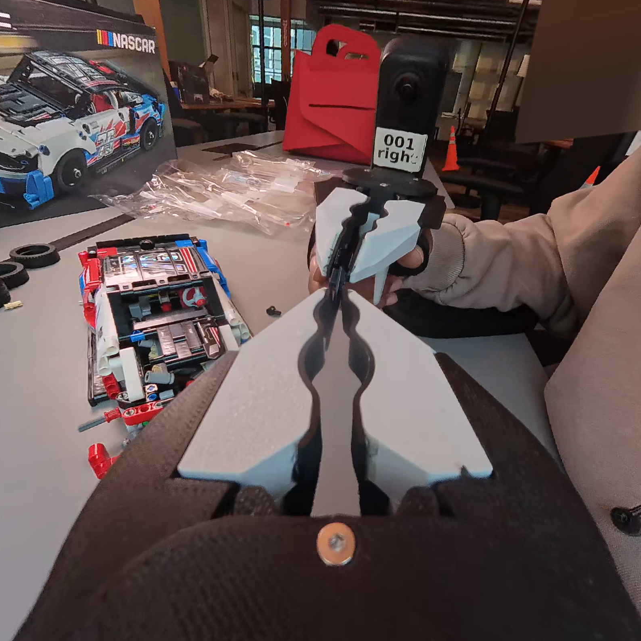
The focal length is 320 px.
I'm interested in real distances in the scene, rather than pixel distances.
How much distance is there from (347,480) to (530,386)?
0.637 feet

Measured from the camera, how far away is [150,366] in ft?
0.800

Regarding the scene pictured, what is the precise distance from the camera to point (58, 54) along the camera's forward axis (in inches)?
18.49

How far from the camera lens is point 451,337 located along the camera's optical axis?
1.095ft

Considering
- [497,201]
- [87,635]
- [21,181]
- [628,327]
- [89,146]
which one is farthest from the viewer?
[497,201]

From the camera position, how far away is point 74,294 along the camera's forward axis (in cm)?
35.7

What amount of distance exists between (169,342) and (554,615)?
8.87 inches

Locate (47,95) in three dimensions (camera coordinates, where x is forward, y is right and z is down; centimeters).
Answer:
(47.5, -37.6, -31.1)

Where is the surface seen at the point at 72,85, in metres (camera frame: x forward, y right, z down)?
(0.493, -0.356, -0.339)

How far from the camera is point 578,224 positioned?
1.049 ft

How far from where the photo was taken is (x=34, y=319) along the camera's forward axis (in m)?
0.316

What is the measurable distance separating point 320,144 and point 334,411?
92.4 cm

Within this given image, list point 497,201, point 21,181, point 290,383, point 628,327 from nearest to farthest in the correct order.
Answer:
point 290,383 → point 628,327 → point 21,181 → point 497,201

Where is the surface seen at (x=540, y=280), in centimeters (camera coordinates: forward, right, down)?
(33.7, 23.9, -4.3)

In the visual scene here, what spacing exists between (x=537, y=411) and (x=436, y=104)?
0.814 feet

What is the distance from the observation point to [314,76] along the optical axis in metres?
0.884

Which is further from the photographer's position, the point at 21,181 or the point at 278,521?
the point at 21,181

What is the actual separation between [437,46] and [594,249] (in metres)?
0.240

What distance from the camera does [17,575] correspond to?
0.517ft

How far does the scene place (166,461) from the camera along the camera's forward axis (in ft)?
0.222

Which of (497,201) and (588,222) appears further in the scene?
(497,201)

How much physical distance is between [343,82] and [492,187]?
0.501 meters
